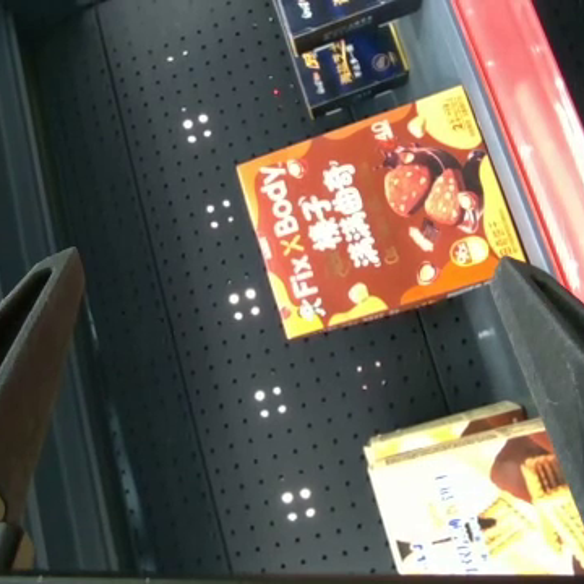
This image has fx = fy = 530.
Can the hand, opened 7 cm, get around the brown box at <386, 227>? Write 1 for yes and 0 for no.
0
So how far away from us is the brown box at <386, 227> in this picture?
15 in
